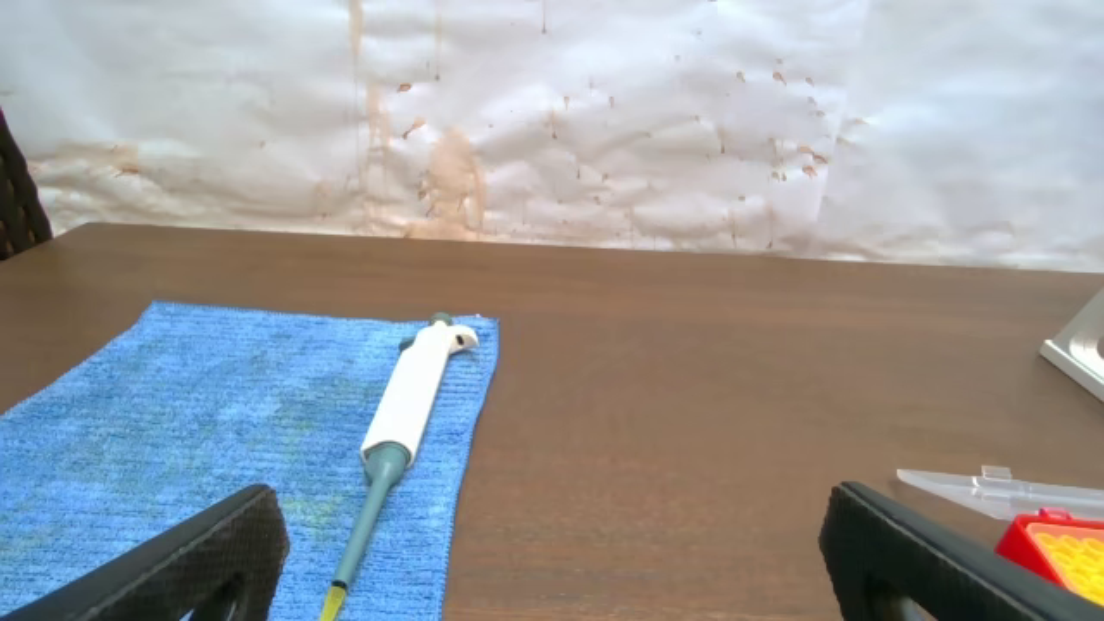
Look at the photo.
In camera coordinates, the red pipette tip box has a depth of 0.226 metres.
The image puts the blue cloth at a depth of 0.357 metres.
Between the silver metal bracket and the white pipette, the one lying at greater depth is the silver metal bracket.
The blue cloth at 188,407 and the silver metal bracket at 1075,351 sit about 0.651 metres from each other.
